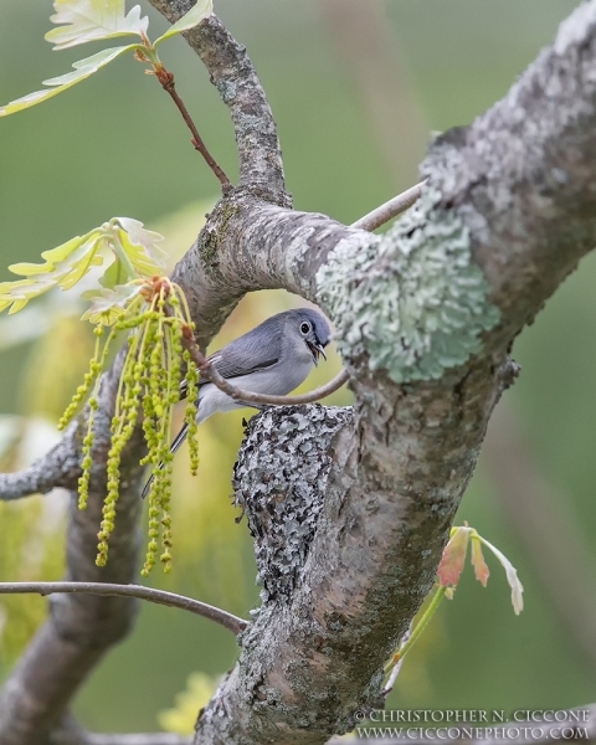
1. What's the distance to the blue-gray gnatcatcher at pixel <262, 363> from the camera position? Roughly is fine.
20 in
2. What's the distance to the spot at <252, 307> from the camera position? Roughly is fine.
21 in
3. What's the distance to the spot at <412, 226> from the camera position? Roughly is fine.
11 in
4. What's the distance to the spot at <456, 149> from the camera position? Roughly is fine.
11 in
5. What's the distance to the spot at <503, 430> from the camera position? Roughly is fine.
23 in
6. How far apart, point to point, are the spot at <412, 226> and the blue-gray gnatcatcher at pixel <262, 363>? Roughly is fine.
9 in
